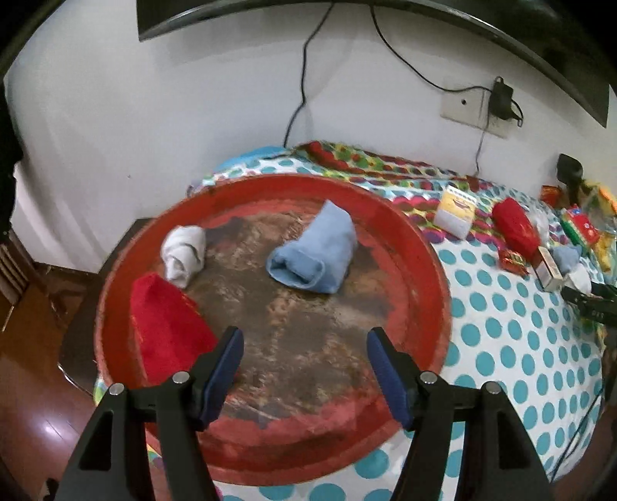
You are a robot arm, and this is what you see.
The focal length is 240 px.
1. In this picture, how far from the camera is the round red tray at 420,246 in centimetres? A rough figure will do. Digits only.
21
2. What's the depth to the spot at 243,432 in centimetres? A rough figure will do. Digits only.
13
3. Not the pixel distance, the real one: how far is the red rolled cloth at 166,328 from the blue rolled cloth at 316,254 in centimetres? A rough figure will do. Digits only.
14
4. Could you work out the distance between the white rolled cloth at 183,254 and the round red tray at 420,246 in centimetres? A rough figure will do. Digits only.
23
